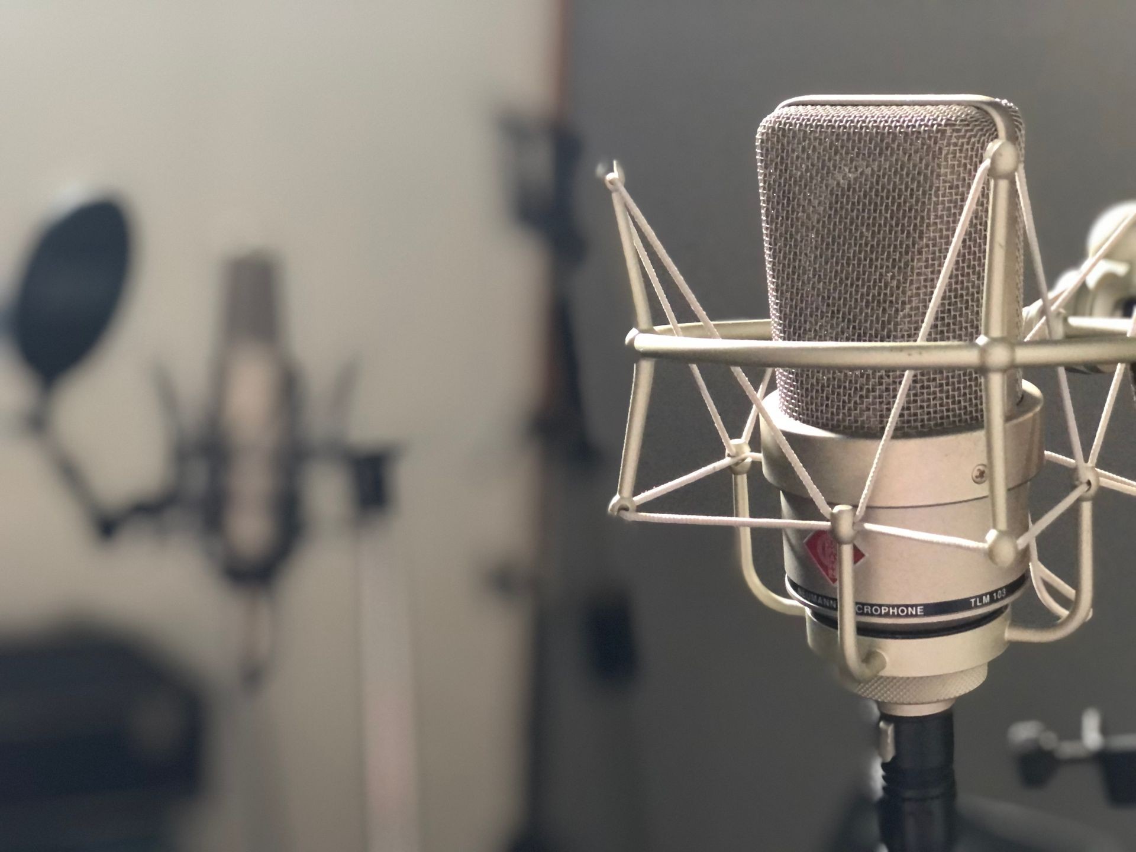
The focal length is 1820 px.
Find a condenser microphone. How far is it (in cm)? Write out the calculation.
Pixel: (834, 420)
Edge pixels: (870, 107), (920, 711)
Size in pixels = √((920 - 870)² + (711 - 107)²) = 606 px
Actual size ≈ 14.4 cm
Depth = focal length × actual size / size in pixels = 1820 × 14.4 / 606 = 43.2 cm
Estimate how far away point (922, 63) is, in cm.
63.6
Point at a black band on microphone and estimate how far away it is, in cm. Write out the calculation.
Pixel: (910, 608)
Edge pixels: (796, 596), (1023, 583)
Size in pixels = √((1023 - 796)² + (596 - 583)²) = 227 px
Actual size ≈ 5.4 cm
Depth = focal length × actual size / size in pixels = 1820 × 5.4 / 227 = 43.3 cm
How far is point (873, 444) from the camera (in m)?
0.430
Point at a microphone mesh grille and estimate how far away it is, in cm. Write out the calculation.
Pixel: (875, 252)
Edge pixels: (868, 107), (881, 432)
Size in pixels = √((881 - 868)² + (432 - 107)²) = 325 px
Actual size ≈ 7.7 cm
Depth = focal length × actual size / size in pixels = 1820 × 7.7 / 325 = 43.1 cm
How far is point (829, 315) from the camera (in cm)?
43.7
